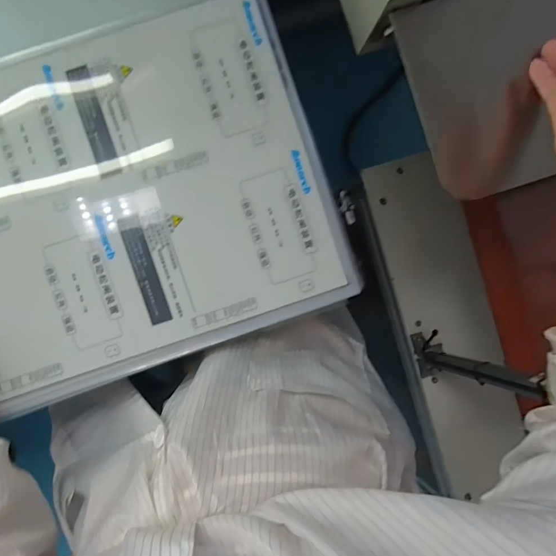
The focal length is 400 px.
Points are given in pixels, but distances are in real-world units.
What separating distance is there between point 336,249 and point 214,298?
0.116 meters

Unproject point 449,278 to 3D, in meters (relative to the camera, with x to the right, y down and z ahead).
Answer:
(0.278, 0.005, 0.713)

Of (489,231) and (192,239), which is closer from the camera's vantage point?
(192,239)

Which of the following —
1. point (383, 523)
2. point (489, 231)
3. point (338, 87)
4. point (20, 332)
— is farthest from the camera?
point (338, 87)

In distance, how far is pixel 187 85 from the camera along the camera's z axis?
1.159 ft

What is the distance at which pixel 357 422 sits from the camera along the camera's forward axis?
0.352 meters

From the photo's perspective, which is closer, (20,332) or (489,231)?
(20,332)

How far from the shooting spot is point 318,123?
1.034m

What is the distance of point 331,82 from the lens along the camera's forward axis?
990 mm

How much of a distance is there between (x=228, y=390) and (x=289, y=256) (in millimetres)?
128

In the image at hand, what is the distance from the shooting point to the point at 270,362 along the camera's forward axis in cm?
37.8

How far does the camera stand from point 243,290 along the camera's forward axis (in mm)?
348

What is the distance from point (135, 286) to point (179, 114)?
15.5 cm

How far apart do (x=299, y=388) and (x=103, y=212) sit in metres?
0.232

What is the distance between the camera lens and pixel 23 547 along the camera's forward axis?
0.274 m

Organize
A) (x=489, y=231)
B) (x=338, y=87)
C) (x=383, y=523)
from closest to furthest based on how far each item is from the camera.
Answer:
1. (x=383, y=523)
2. (x=489, y=231)
3. (x=338, y=87)

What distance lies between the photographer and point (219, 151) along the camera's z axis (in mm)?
353

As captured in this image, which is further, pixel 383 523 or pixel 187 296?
pixel 187 296

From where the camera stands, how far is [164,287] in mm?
337

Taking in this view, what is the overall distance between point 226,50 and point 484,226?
14.67 inches

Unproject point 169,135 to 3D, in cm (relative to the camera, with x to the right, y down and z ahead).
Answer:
(-9.7, -12.4, 34.7)

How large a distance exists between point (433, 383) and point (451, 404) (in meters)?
0.044

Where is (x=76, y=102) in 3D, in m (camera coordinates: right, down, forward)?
(-0.177, -0.152, 0.337)
